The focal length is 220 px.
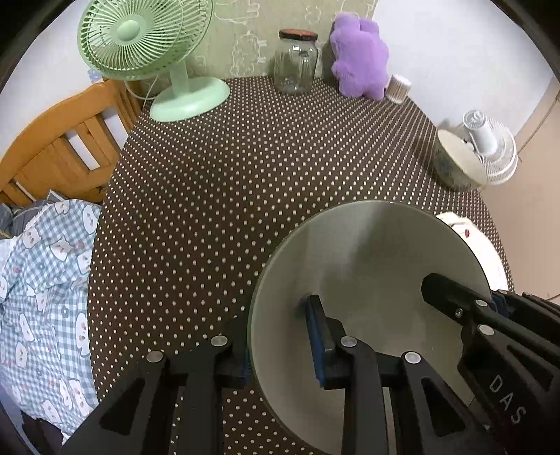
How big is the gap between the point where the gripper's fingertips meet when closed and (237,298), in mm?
87

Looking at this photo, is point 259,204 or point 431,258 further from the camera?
point 259,204

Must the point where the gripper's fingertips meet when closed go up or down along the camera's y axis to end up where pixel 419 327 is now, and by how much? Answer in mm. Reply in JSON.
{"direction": "down", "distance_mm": 20}

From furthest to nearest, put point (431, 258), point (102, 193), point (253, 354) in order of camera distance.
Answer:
point (102, 193)
point (431, 258)
point (253, 354)

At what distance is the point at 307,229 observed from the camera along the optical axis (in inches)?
3.88

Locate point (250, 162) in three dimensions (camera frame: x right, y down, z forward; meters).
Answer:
(-0.042, -0.109, 0.276)

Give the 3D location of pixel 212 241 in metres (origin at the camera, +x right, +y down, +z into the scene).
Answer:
(-0.076, -0.002, 0.226)

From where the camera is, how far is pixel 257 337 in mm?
76

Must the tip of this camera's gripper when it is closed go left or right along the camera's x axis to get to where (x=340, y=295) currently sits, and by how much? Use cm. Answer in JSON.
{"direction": "right", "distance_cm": 3.5}

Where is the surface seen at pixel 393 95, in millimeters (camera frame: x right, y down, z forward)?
(277, -368, 389)

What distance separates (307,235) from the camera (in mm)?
100

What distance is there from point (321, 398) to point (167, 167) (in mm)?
319

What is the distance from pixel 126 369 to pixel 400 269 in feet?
0.891

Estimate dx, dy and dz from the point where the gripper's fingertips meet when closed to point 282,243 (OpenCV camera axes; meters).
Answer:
(0.000, -0.035, -0.037)

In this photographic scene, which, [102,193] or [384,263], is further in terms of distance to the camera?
[102,193]

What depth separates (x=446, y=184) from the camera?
0.281 meters

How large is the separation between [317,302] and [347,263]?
2.9cm

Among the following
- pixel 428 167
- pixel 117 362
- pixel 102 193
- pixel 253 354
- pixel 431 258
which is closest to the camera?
pixel 253 354

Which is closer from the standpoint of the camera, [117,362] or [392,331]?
[392,331]

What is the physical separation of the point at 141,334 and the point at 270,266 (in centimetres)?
18.9

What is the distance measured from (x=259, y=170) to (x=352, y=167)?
0.439 ft

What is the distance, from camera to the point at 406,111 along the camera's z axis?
39.4 centimetres

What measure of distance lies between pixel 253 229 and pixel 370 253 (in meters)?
0.146

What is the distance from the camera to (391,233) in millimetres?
109

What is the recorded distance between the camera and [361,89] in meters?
0.355

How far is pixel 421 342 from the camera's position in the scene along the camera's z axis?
0.348ft

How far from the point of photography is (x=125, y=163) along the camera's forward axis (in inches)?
10.46
